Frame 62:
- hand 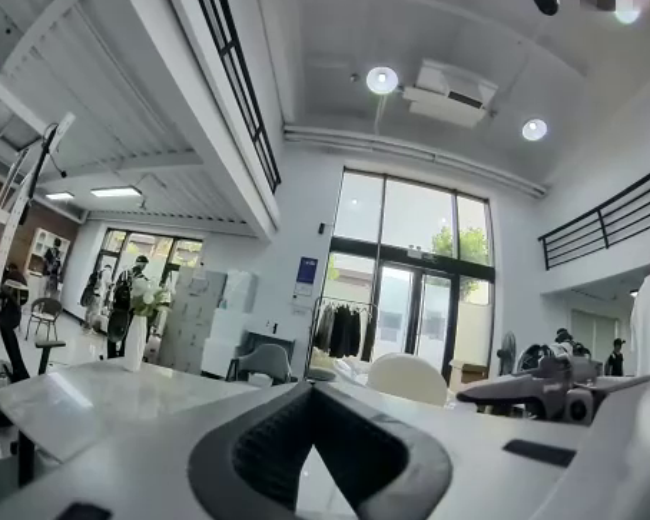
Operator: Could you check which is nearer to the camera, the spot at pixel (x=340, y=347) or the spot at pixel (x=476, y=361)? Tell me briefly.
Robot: The spot at pixel (x=340, y=347) is closer to the camera.
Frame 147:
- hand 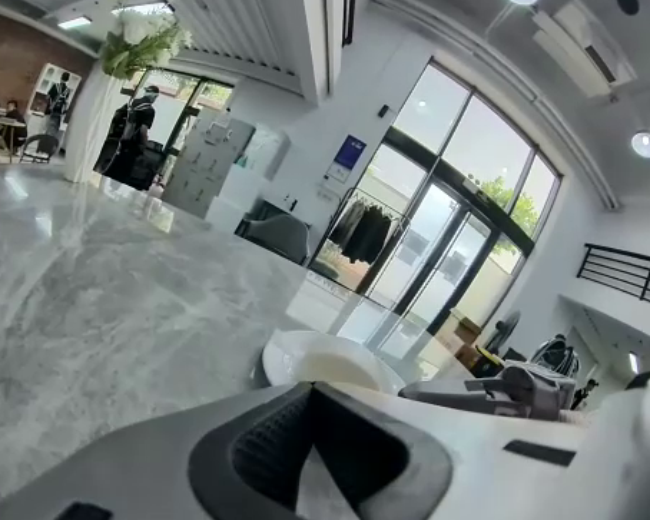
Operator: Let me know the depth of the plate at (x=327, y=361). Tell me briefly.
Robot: 0.24 meters or so.
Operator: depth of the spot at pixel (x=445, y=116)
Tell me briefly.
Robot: Around 3.16 meters.
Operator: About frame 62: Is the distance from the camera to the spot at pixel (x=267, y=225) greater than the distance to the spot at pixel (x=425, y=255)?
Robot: no
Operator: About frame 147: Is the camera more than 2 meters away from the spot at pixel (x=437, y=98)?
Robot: yes
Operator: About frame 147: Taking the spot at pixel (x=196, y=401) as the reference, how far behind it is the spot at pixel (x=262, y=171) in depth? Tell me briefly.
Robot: 2.67 meters farther.
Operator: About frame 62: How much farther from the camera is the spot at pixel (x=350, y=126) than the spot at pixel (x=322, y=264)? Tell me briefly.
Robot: 0.76 meters behind.
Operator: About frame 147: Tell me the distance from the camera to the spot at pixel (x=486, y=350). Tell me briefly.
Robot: 2.96 meters, roughly.
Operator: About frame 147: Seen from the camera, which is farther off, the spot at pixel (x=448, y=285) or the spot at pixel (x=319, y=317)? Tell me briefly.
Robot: Probably the spot at pixel (x=448, y=285).
